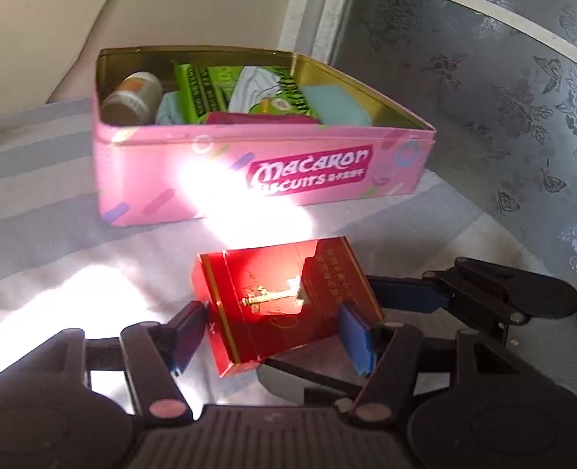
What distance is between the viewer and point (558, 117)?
14.14 inches

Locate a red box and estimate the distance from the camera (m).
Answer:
(279, 301), 0.154 m

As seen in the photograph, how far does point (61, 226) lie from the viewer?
0.20m

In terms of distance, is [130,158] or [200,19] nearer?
[130,158]

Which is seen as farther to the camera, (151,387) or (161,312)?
(161,312)

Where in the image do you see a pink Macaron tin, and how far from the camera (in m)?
[260, 175], 0.238 m

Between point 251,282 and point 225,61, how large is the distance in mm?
413

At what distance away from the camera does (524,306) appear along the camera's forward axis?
0.446 feet

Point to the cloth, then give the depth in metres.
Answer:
[23,231], 0.185 metres

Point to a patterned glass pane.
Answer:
(512, 68)

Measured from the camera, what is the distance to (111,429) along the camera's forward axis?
0.163 feet

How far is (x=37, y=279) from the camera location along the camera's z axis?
16.2 cm

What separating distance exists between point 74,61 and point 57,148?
17.9cm

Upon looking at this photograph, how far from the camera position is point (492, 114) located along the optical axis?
0.43 metres

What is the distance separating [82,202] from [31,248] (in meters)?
0.06

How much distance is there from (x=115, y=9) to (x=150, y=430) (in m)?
0.49

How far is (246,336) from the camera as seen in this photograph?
14.0 centimetres

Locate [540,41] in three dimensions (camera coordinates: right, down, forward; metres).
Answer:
(0.358, -0.265, 0.334)

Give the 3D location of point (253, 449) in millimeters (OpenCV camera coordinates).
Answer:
(-5, 36, 51)

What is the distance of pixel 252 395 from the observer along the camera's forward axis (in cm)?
15.3

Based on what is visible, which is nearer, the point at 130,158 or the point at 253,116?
the point at 130,158
